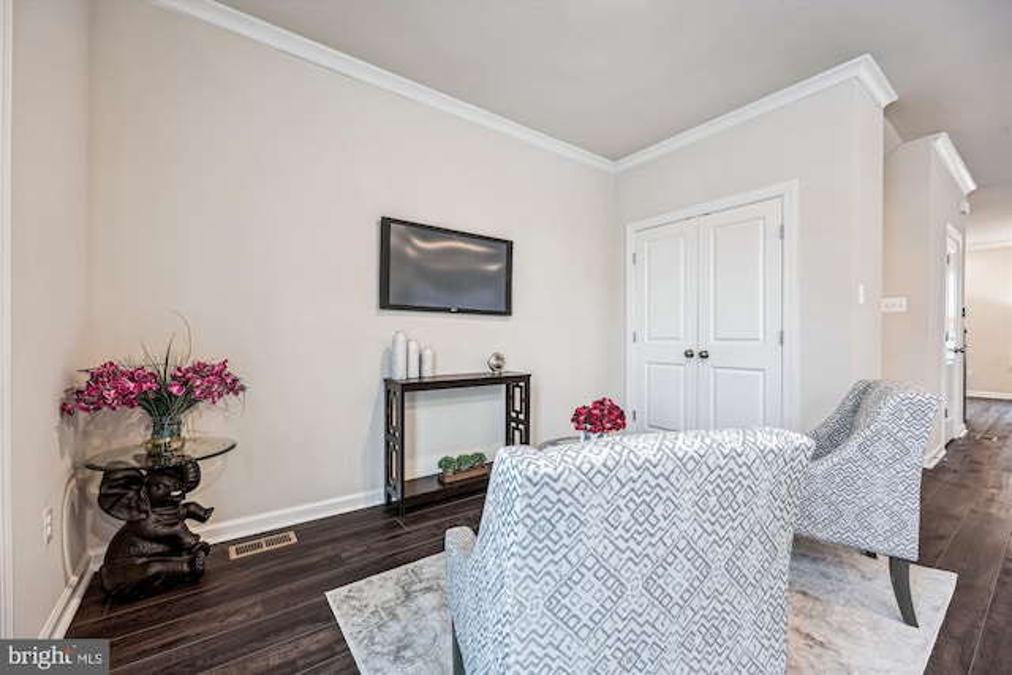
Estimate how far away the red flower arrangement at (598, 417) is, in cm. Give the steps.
Edge pixels: (570, 421), (625, 412)
Actual span ≈ 26.2 cm
Apparent span = √((625 − 570)² + (421 − 412)²) = 56 px
Focal length ≈ 440 px
Depth = focal length × actual span ÷ apparent span = 440 × 26.2 ÷ 56 = 205.9 cm
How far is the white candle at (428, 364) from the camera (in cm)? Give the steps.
Edge pixels: (428, 346), (428, 377)
Actual span ≈ 19.8 cm
Apparent span = 377 − 346 = 31 px
Depth = focal length × actual span ÷ apparent span = 440 × 19.8 ÷ 31 = 281.0 cm
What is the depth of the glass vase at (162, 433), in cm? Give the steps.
Edge pixels: (145, 443), (185, 443)
Actual span ≈ 16.9 cm
Apparent span = 185 − 145 = 40 px
Depth = focal length × actual span ÷ apparent span = 440 × 16.9 ÷ 40 = 185.9 cm
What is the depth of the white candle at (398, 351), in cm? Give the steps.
Edge pixels: (398, 330), (398, 379)
Actual span ≈ 30.1 cm
Apparent span = 379 − 330 = 49 px
Depth = focal length × actual span ÷ apparent span = 440 × 30.1 ÷ 49 = 270.3 cm
